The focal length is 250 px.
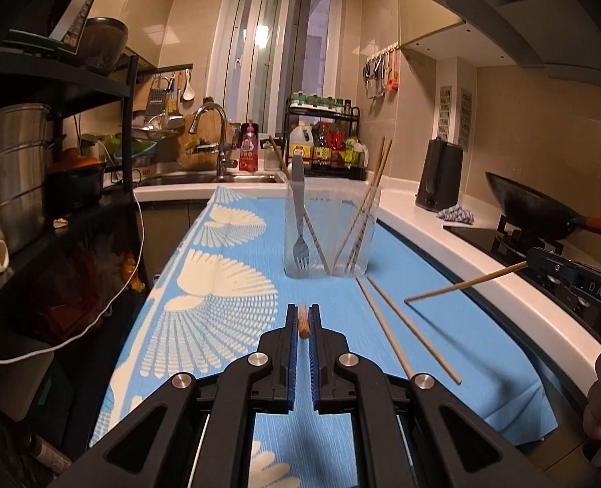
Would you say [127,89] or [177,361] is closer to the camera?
[177,361]

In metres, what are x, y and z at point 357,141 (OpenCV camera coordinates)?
(0.307, -0.556, 1.225)

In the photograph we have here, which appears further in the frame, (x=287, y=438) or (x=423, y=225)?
(x=423, y=225)

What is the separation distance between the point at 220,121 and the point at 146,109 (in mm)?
485

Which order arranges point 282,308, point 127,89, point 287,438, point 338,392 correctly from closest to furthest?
point 338,392 → point 287,438 → point 282,308 → point 127,89

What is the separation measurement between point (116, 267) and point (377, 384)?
38.47 inches

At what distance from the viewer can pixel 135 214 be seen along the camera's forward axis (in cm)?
72.0

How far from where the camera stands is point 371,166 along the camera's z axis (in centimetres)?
116.2

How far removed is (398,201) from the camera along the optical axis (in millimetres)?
822

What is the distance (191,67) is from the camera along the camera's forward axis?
39.95 inches

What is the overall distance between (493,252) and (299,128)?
3.441 ft

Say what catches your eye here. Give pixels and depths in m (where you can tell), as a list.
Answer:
- fork (299, 230): 0.371 m
- blue patterned cloth (231, 294): 0.332 m
- chopstick (303, 329)
- clear holder (332, 226)

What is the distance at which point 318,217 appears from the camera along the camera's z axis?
36.6 cm

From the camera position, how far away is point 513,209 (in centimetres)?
41.9

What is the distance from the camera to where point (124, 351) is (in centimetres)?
19.0

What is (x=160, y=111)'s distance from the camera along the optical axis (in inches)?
41.85

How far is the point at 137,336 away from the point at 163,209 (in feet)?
2.219

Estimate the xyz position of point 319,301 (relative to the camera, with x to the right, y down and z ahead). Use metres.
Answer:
(0.026, 0.080, 0.339)
